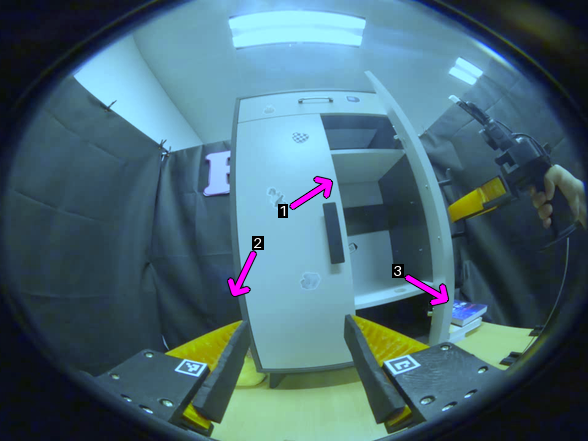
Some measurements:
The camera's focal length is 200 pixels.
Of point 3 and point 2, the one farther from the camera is point 2.
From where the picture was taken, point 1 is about 48.7 cm away.
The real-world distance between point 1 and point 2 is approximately 84.3 cm.
